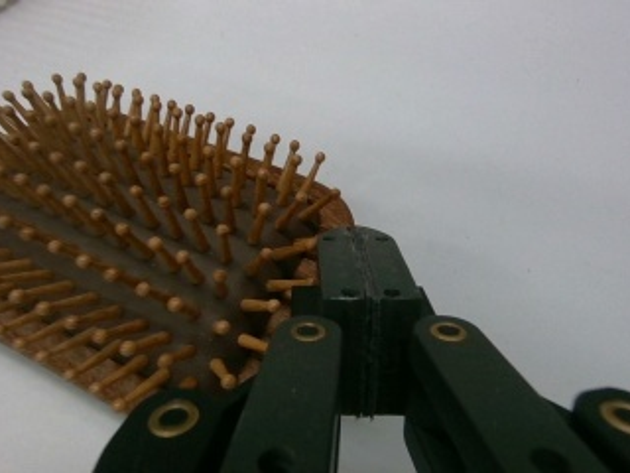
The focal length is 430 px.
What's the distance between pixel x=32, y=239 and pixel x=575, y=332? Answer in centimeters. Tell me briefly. About 14.4 cm apart.
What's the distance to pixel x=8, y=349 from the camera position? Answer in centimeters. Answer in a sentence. The camera is 12.3 cm from pixel x=8, y=349.
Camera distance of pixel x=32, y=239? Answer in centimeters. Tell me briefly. Roughly 9.8 cm from the viewpoint.
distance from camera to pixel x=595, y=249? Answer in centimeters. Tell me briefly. About 13.6 cm from the camera.
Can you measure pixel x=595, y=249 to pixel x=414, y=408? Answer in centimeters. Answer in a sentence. They're about 9.9 cm apart.
